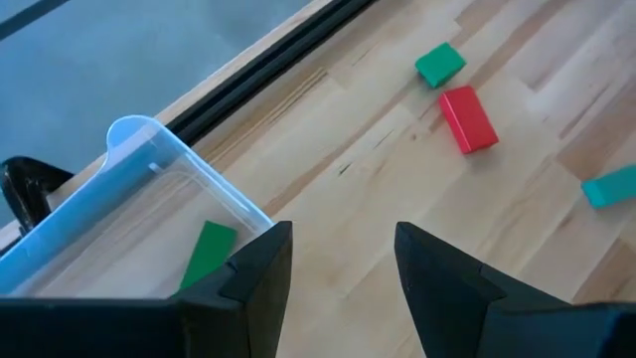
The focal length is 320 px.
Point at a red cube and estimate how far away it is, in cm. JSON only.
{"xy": [462, 109], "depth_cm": 29.4}
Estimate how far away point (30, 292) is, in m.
0.246
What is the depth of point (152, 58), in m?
1.276
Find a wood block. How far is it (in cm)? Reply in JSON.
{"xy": [608, 189], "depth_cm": 28.2}
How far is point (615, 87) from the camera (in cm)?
32.8
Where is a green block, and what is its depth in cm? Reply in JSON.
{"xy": [440, 64], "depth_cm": 29.9}
